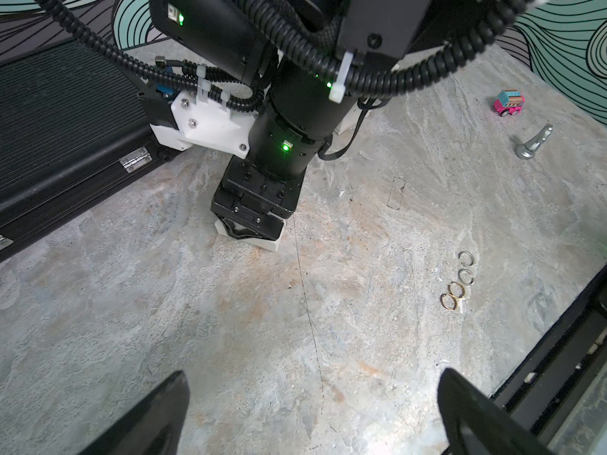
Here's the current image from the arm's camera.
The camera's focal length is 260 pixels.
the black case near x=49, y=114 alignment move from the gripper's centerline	31.1 cm to the left, 6.9 cm up
